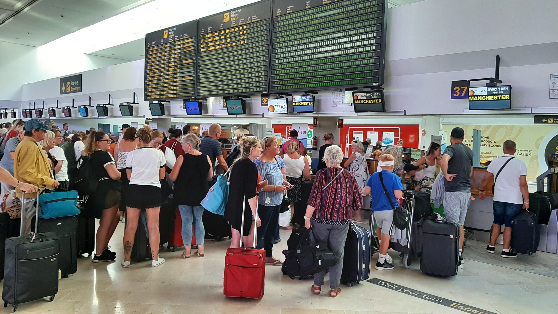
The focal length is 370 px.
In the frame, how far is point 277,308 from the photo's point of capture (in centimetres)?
338

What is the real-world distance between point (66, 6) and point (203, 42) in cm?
481

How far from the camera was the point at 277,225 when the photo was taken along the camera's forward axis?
4648mm

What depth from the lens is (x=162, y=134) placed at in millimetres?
5984

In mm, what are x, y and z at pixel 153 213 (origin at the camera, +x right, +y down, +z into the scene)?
(-1441, 645, 4281)

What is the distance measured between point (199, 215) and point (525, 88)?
4.64 meters

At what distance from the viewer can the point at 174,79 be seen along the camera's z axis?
9.35 m

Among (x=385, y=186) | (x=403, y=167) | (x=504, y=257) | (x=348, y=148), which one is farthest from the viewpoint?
(x=348, y=148)

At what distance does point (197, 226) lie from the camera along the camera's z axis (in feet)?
15.5

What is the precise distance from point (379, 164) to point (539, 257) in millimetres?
2874

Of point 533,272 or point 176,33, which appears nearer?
point 533,272

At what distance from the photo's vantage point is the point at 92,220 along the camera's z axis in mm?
4617

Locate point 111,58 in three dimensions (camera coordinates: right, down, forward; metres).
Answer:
(-8.40, -4.96, 18.69)

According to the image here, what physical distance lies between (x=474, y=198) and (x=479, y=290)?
96.3 inches

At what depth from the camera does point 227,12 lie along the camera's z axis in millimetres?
8102

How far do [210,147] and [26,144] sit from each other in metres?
2.38

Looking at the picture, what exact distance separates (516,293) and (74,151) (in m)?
5.79

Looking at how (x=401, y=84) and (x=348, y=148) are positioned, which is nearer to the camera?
(x=401, y=84)

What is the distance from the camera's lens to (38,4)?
34.2ft

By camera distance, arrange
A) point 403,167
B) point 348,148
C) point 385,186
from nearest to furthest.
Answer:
point 385,186 → point 403,167 → point 348,148

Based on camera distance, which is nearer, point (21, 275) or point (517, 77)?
point (21, 275)

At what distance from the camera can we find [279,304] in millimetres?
3471

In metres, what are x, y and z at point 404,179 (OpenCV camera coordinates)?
(2.11, 0.38, 6.29)
